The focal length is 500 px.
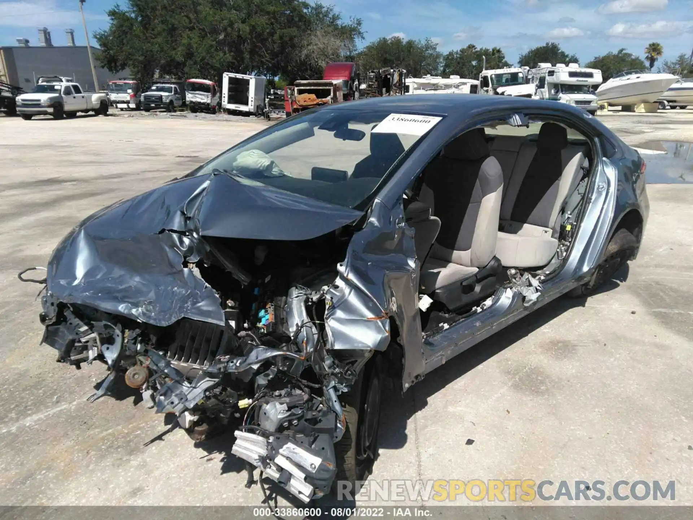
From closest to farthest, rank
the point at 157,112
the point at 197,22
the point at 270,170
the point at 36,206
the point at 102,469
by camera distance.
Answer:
the point at 102,469
the point at 270,170
the point at 36,206
the point at 157,112
the point at 197,22

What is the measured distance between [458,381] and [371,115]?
5.85 ft

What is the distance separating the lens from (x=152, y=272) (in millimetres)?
2209

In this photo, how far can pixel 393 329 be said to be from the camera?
222 cm

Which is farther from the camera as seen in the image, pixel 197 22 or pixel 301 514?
pixel 197 22

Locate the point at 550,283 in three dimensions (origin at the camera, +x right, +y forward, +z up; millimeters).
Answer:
(1447, 3520, -165)

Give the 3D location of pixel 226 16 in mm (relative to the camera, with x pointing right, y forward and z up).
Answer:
(-8635, 35781, 17543)

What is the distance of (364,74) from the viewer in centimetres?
4331

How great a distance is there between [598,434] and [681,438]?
16.9 inches

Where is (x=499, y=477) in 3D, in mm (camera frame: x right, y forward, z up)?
(743, 2416, -1055)

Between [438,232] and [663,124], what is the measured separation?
23.2 m

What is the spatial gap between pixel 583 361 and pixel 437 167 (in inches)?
64.9

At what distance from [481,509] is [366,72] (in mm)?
52004

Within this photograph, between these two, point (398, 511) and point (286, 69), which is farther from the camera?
point (286, 69)

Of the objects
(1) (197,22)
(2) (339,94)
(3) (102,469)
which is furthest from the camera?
(1) (197,22)

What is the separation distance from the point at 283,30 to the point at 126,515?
40.2 m

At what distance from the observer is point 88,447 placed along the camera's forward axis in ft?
8.45

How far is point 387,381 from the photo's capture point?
8.07 feet

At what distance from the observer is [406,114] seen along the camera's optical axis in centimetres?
299

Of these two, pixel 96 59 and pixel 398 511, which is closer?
pixel 398 511

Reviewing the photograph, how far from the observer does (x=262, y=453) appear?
1889mm

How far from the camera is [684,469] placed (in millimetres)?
2455

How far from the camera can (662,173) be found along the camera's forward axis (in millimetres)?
9914
